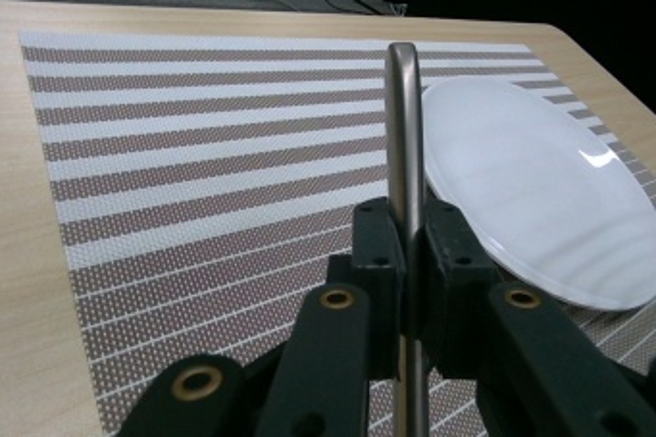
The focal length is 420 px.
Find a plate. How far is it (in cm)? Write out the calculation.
Location: (545, 191)
Endpoints: (434, 86), (647, 299)
Apparent size = √((647 − 434)² + (299 − 86)²) = 301 px
Real size ≈ 19.6 cm
Distance = focal length × real size / apparent size = 420 × 19.6 / 301 = 27.3 cm
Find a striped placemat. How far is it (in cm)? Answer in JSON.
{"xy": [214, 133], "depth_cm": 22.6}
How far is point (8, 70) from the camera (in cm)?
20.3
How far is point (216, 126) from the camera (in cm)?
23.0
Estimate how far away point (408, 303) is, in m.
0.08
